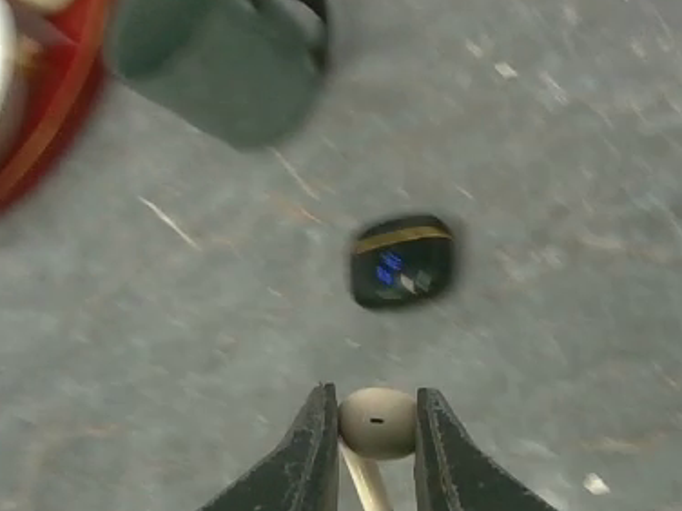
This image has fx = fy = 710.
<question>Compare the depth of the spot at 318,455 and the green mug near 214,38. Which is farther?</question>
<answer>The green mug near 214,38.</answer>
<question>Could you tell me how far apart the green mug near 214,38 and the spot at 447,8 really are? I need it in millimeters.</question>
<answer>126 millimeters.</answer>
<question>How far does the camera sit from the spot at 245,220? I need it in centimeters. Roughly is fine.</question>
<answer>42 centimeters.</answer>
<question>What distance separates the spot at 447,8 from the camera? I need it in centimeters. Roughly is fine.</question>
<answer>39 centimeters.</answer>
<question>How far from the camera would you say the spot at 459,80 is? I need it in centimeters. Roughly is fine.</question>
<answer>37 centimeters.</answer>
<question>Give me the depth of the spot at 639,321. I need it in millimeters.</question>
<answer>277 millimeters.</answer>
